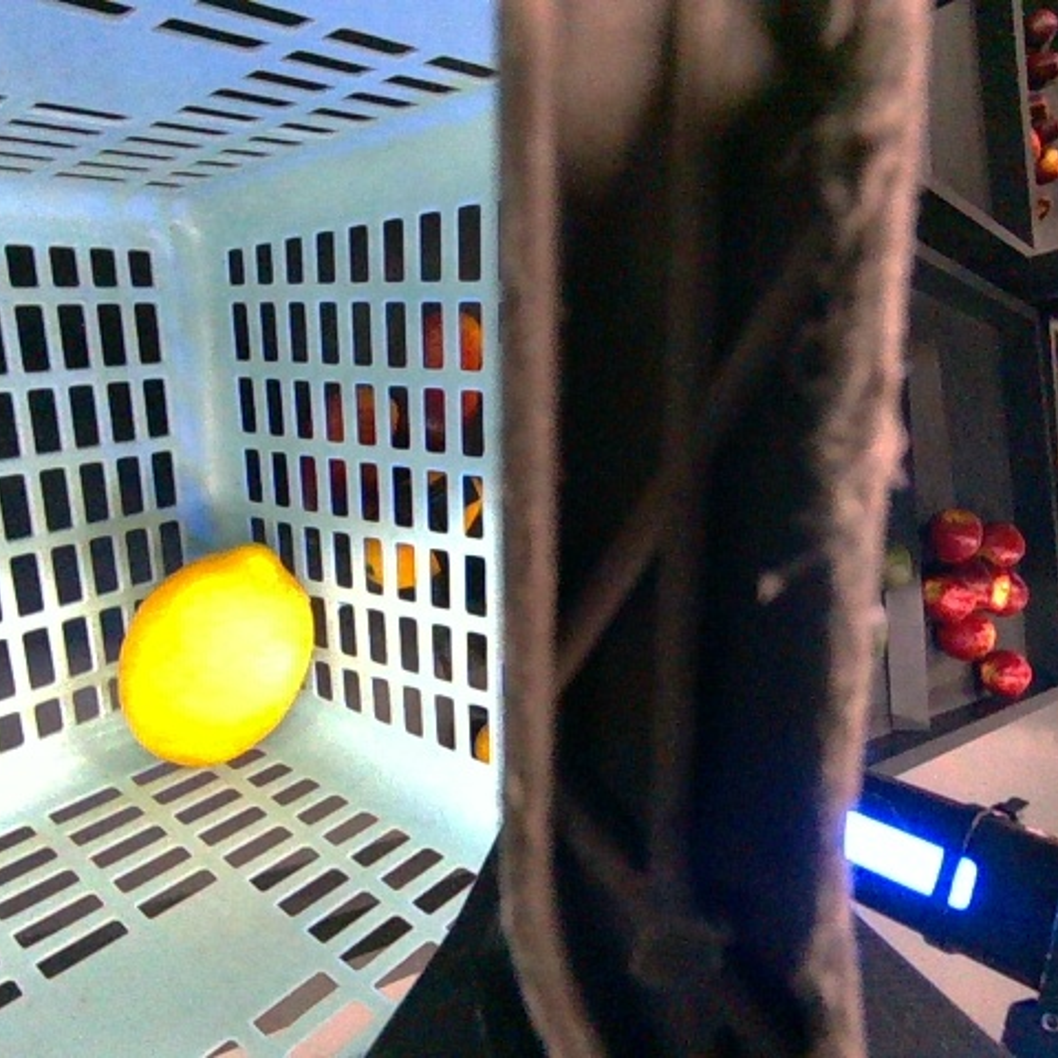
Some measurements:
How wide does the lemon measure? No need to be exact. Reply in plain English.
I'd say 8 centimetres.
